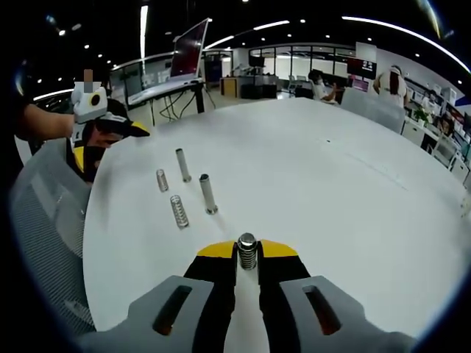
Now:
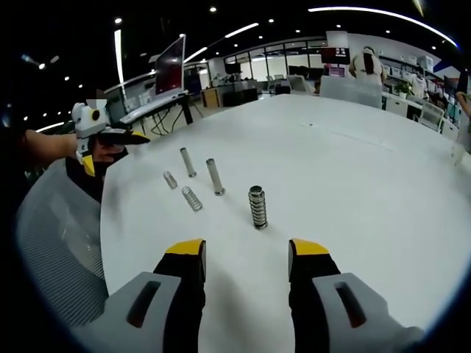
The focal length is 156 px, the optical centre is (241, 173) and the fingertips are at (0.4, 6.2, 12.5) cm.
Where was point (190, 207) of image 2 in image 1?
[175, 221]
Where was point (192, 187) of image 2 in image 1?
[182, 196]
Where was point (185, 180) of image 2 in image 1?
[177, 185]
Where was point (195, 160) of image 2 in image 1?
[194, 161]
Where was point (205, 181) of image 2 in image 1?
[198, 192]
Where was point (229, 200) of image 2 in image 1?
[221, 222]
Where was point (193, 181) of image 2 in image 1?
[186, 187]
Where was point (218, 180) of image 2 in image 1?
[211, 198]
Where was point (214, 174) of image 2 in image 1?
[207, 192]
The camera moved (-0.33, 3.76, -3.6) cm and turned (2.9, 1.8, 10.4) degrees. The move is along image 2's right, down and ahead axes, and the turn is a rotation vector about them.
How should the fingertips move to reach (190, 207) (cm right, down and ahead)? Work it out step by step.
Match in image 1: (175, 221)
Lens distortion: too large to triangulate
Estimated depth ~ 22.0 cm
Right of the camera ~ -7.7 cm
Down from the camera ~ 5.1 cm
Offset = (right, down, depth) - fingertips = (-7.7, 5.1, 22.0) - (0.4, 6.2, 12.5) = (-8.1, -1.1, 9.5) cm
Is that point where the fingertips would close? no
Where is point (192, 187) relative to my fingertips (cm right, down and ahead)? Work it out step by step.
Match in image 1: (182, 196)
Lens distortion: small
With the camera's turn undone = (182, 196) rotated by (-2.9, -1.8, -10.4) degrees = (182, 215)
Parallax in y = 215 - 187 = 28 px
Pixels from centre = 215 - 173 = 42 px
Depth = (focal length * move down - pixels from centre * move ahead) / parallax = (156 * 3.76 - 42 * (-3.6)) / 28 = (586.56 - (-151.2)) / 28 = 737.76 / 28 = 26.3 cm
Right of the camera ~ -8.7 cm
Down from the camera ~ 2.5 cm
Offset = (right, down, depth) - fingertips = (-8.7, 2.5, 26.3) - (0.4, 6.2, 12.5) = (-9.1, -3.7, 13.8) cm
Is that point where the fingertips would close? no
